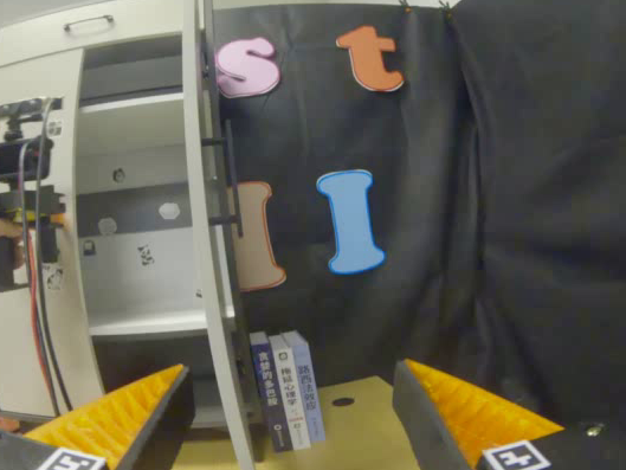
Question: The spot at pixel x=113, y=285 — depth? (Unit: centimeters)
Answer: 85.3 centimeters

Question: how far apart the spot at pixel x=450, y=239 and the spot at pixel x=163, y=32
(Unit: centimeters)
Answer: 97.5 centimeters

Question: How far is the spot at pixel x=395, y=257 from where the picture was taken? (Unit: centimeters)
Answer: 107.3 centimeters

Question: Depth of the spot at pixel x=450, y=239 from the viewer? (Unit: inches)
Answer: 43.0 inches

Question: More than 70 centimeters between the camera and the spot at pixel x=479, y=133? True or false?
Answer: true

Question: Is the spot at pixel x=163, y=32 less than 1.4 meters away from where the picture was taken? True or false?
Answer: true

